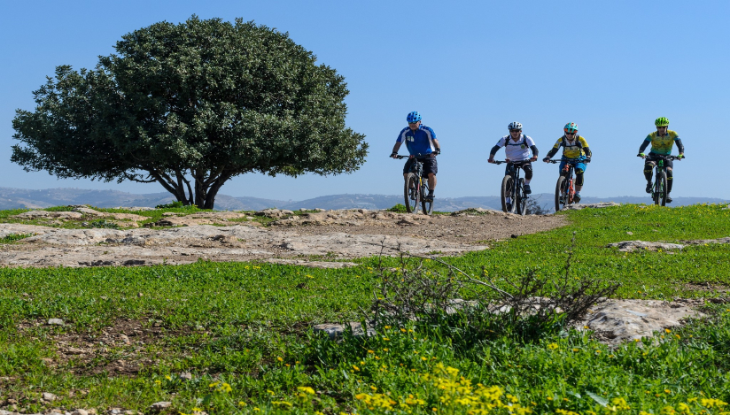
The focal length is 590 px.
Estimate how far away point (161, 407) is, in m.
4.656
